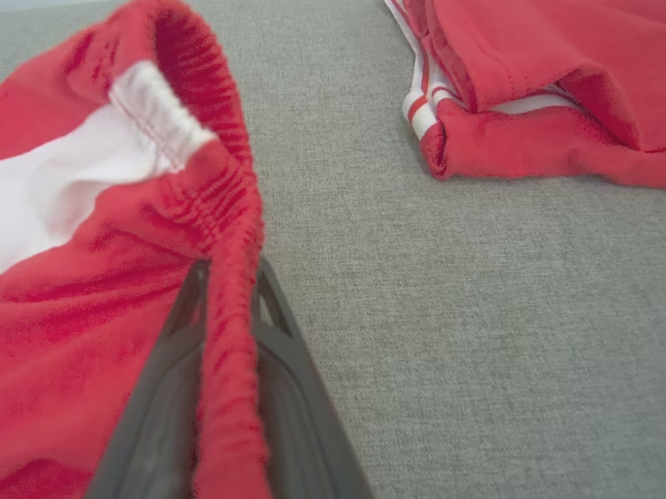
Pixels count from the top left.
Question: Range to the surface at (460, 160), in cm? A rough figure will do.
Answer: roughly 19 centimeters

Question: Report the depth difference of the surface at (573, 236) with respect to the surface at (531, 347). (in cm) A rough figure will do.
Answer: roughly 3 centimeters

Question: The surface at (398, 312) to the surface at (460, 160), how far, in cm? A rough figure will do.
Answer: roughly 7 centimeters

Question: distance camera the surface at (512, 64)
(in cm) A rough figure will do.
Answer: roughly 19 centimeters

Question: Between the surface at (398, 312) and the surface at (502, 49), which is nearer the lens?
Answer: the surface at (398, 312)

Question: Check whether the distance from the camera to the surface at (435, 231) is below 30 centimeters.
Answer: yes

